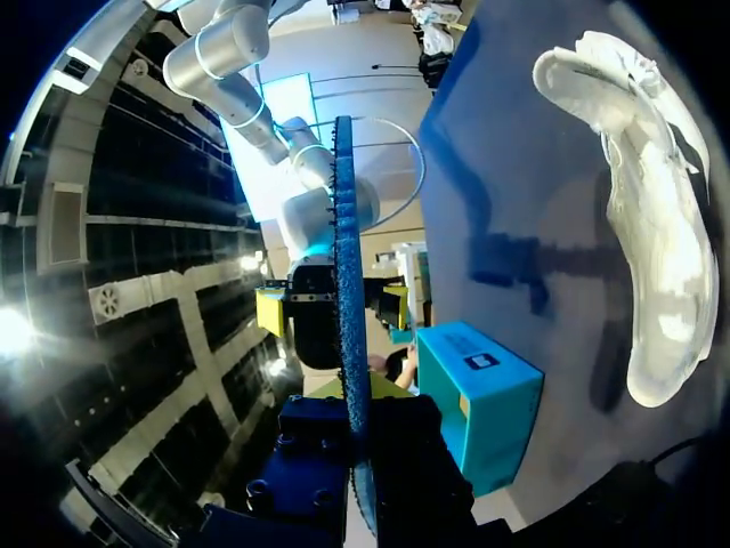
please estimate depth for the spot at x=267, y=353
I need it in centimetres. Roughly 545.8cm.
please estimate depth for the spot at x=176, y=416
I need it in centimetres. Roughly 249.7cm.
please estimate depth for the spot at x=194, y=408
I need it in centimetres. Roughly 294.0cm.
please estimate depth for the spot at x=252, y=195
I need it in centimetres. Roughly 162.1cm.
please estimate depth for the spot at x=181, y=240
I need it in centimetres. Roughly 339.7cm.
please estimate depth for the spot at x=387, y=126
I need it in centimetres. Roughly 185.3cm.
